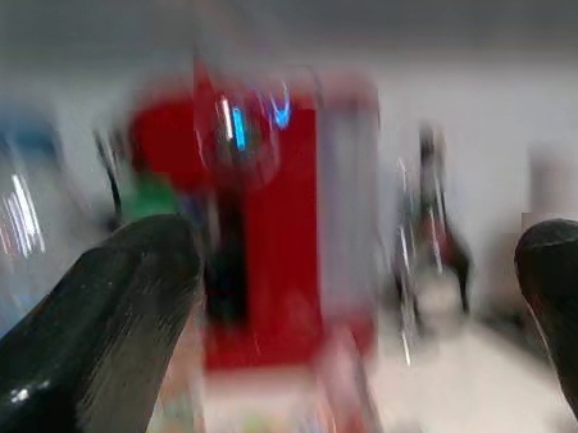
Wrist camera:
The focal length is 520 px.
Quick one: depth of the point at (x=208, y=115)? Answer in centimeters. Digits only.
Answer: 46.8
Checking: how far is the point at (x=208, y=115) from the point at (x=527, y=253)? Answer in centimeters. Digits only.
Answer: 40.4
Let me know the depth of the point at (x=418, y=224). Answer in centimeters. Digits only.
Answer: 63.4
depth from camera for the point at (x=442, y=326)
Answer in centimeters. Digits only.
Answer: 61.9
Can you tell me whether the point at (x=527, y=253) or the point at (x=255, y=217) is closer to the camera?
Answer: point at (x=527, y=253)
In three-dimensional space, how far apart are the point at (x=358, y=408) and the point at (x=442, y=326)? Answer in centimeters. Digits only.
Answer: 38.7
